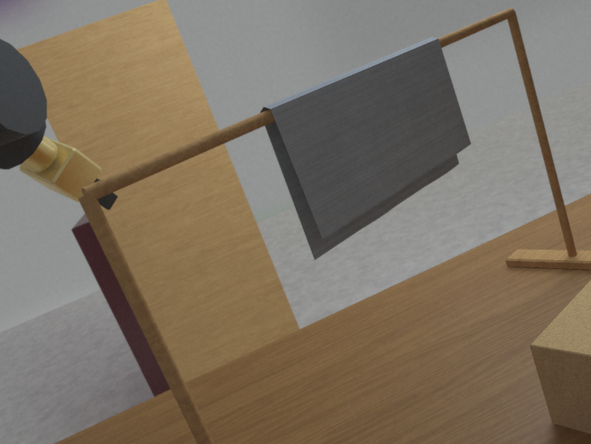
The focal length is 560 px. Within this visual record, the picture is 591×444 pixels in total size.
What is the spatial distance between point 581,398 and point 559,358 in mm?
34

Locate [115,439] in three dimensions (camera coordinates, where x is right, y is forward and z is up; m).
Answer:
(-0.213, 0.669, -0.258)

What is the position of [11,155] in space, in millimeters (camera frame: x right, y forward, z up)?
(-316, 632, 74)

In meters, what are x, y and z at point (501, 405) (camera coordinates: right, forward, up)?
(0.177, 0.480, -0.157)

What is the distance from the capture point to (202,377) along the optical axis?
0.739 m

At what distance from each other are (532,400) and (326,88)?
1.015 ft

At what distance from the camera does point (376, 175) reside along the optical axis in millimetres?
450

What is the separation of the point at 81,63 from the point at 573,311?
4.772ft

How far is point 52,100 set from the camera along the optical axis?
154.4 cm

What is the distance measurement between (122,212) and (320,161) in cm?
132.2

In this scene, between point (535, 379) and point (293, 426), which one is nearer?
point (535, 379)

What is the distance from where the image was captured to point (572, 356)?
396mm

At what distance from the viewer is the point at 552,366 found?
414mm

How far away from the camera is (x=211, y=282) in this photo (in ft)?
5.670

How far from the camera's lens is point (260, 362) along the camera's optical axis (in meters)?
0.720

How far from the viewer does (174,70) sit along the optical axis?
1.604 metres

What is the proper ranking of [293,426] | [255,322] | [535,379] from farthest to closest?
[255,322], [293,426], [535,379]

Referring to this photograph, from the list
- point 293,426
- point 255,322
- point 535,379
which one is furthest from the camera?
point 255,322

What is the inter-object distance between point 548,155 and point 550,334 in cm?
27.0

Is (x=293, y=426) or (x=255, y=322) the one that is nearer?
(x=293, y=426)

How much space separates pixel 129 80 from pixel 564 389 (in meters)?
1.438

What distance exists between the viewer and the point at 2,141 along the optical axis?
59.9 centimetres
